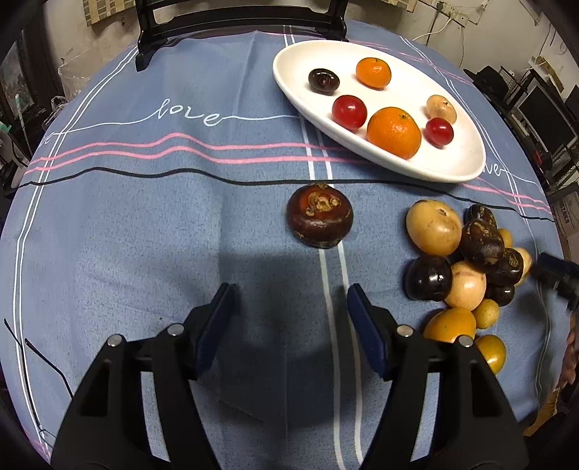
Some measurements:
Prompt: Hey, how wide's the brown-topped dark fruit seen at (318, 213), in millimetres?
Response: 41 mm

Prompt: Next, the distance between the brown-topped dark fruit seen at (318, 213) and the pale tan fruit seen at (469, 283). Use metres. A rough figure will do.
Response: 0.12 m

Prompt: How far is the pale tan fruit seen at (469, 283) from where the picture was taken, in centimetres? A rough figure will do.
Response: 11 cm

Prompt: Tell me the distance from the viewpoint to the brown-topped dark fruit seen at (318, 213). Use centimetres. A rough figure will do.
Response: 13 cm

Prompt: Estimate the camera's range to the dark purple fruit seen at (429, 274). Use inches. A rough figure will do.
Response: 5 in

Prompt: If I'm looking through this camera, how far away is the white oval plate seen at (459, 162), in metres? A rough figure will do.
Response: 0.18 m

